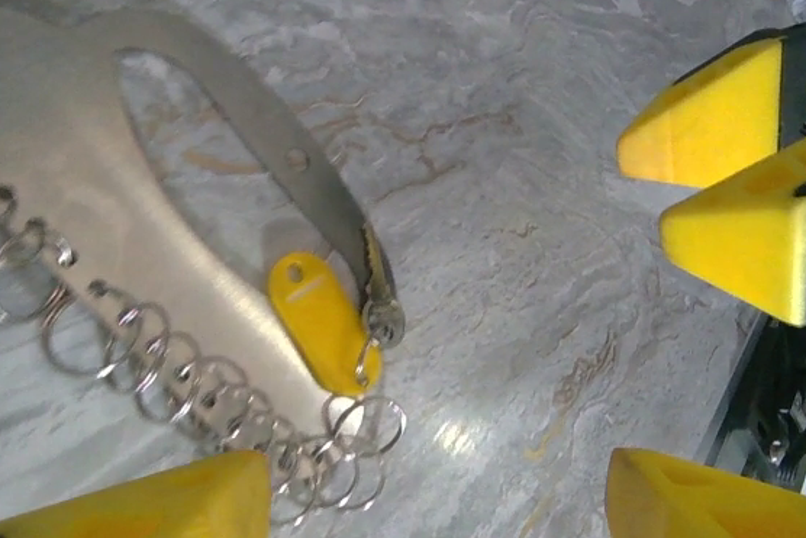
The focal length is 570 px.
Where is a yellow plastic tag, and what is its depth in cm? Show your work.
Location: (316, 312)
Edges: (283, 259), (366, 392)
Span in the image = sqrt((366 - 283)^2 + (392 - 259)^2) = 157 px
Actual span: about 4.8 cm
Distance = focal length * actual span / span in the image = 570 * 4.8 / 157 = 17.4 cm
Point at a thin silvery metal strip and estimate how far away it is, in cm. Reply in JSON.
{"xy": [42, 116], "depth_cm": 14.4}
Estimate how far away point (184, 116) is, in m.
0.17
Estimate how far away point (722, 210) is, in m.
0.14
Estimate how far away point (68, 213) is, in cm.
14.3
